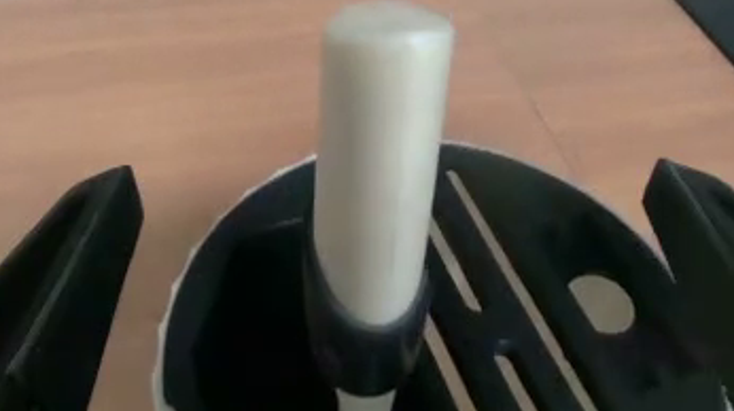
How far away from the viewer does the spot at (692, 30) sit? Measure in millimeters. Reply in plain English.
The camera sees the spot at (692, 30) at a depth of 645 mm.
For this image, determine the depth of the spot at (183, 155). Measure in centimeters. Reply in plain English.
The spot at (183, 155) is at a depth of 46.1 cm.
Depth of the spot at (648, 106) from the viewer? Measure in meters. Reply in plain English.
In camera coordinates, the spot at (648, 106) has a depth of 0.561 m.
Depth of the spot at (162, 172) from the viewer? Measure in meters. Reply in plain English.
Seen from the camera, the spot at (162, 172) lies at a depth of 0.447 m.
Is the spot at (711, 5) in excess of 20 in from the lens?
Yes
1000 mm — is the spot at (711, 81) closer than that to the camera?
Yes
